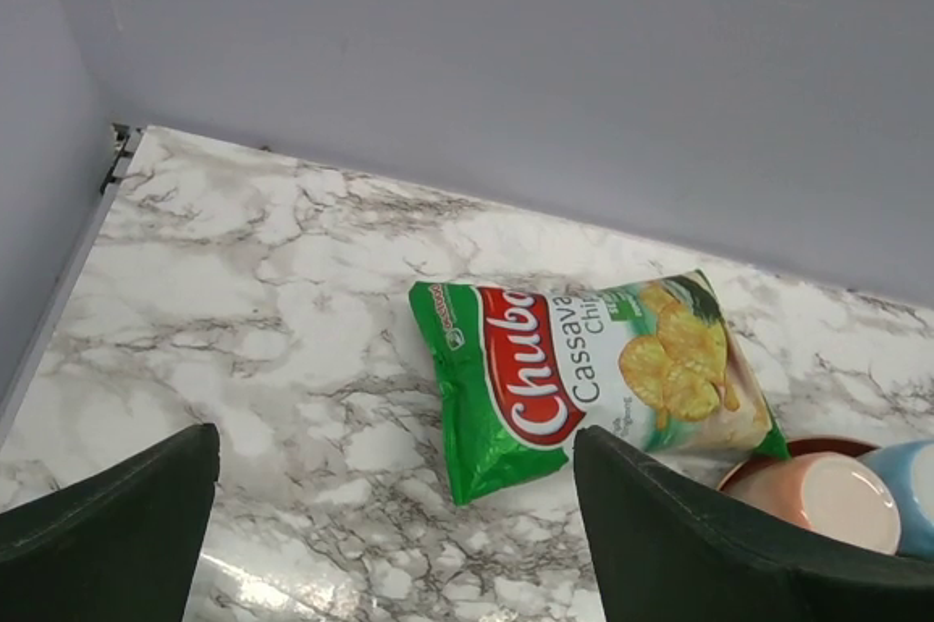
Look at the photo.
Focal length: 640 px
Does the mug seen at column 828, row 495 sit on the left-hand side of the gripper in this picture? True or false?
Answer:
false
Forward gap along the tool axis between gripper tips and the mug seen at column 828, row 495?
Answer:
approx. 120 mm
